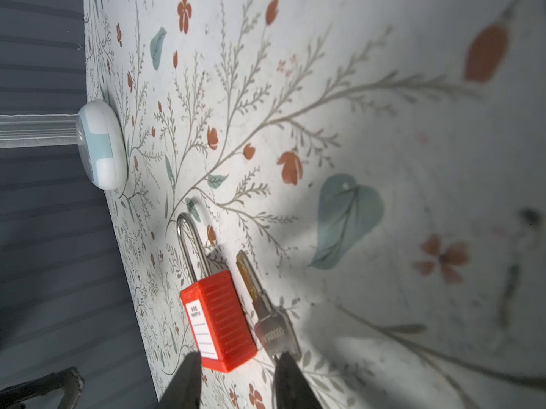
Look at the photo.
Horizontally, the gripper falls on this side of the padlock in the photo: right
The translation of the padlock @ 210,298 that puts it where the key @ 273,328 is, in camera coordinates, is 3.1 centimetres to the right, 0.9 centimetres down and 1.5 centimetres back.
